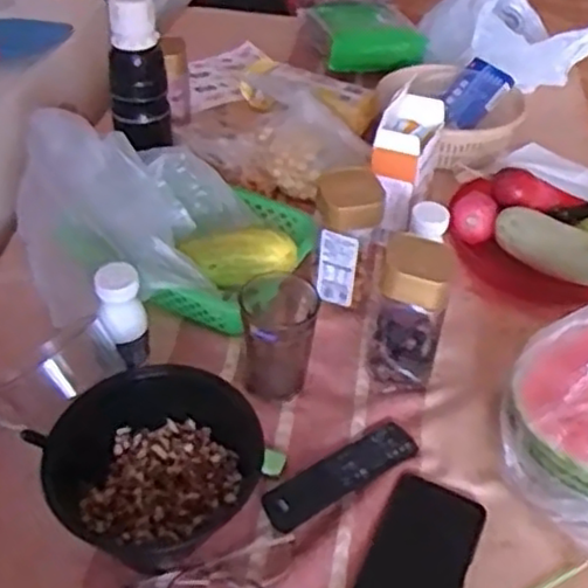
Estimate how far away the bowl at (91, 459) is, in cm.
62.7
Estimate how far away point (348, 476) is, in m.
0.647
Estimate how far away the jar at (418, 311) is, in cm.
74.3
